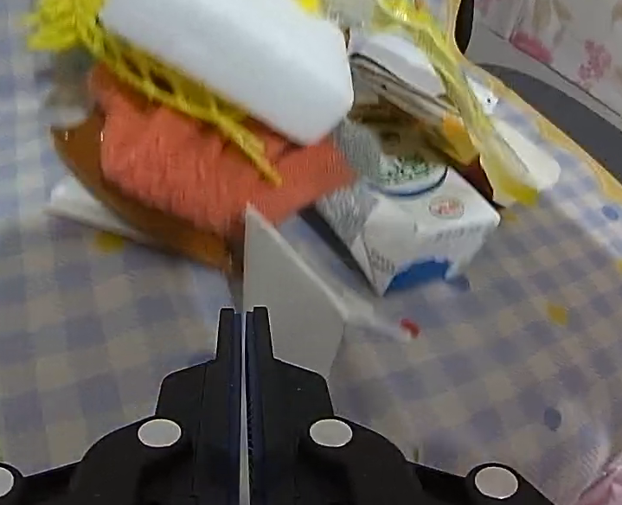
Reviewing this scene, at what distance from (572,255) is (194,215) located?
9.10 inches

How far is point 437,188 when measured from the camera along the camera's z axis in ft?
0.819

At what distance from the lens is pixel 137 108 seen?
0.222m

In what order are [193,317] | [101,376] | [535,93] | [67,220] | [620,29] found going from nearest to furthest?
[101,376] → [193,317] → [67,220] → [535,93] → [620,29]

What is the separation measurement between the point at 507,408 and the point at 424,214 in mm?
94

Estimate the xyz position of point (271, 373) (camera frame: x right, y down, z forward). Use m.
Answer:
(-0.007, 0.023, 0.099)

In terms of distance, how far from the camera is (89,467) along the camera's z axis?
2.63 inches

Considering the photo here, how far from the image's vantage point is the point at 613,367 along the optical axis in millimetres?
253

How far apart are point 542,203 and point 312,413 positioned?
11.87 inches

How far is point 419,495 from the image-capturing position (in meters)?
0.068

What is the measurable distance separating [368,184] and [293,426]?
165 millimetres

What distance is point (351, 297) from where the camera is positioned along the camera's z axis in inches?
9.42

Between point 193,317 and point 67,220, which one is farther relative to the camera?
point 67,220

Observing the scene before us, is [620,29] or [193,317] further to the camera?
[620,29]

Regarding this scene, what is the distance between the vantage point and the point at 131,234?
0.742 ft

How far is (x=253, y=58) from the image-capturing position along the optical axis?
0.183 m

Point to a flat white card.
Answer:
[288, 290]

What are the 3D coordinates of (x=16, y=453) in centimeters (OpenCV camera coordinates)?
(-10.1, 7.5, 15.9)

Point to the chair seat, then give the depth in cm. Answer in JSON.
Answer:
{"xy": [76, 367], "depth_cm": 18.7}
